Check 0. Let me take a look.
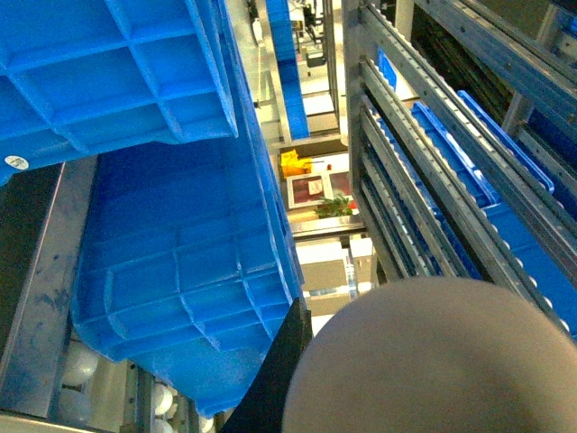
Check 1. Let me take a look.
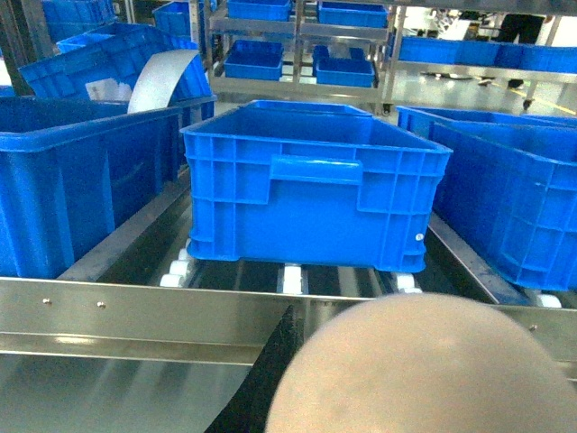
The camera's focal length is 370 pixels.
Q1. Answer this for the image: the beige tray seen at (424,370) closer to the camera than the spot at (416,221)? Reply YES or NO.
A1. YES

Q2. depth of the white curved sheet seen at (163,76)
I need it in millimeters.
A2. Close to 713 mm.

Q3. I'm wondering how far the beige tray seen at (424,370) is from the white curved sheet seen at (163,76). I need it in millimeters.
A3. ~775 mm

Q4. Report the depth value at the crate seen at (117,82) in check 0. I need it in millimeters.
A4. The crate seen at (117,82) in check 0 sits about 150 mm away.

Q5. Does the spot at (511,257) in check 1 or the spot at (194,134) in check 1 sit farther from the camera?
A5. The farther one is the spot at (511,257) in check 1.

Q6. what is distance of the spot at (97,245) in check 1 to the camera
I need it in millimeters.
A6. Approximately 450 mm.

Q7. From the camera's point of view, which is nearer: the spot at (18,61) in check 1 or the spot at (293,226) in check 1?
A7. The spot at (293,226) in check 1 is nearer the lens.

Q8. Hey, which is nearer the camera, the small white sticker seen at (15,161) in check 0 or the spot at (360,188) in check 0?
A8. That would be the small white sticker seen at (15,161) in check 0.

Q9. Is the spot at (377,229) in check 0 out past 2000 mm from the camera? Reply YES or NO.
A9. NO

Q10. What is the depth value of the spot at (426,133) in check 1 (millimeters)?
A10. About 905 mm.

